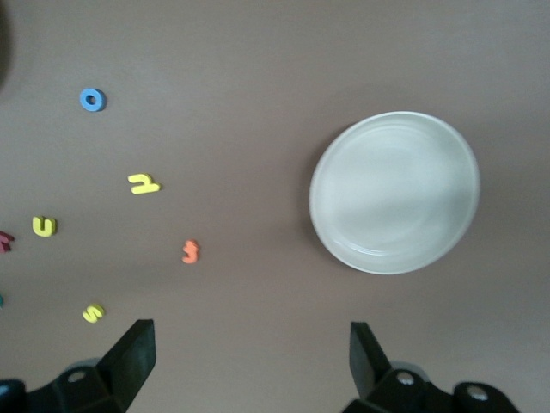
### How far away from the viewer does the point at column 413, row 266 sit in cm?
42.1

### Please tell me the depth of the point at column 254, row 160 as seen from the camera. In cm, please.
40.3

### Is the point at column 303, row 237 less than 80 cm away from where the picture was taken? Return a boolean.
True

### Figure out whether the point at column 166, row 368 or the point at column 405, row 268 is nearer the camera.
point at column 405, row 268

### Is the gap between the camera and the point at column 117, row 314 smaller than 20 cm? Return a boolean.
False

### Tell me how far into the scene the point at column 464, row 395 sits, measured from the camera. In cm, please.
9.5

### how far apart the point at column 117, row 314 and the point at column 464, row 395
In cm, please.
47.0

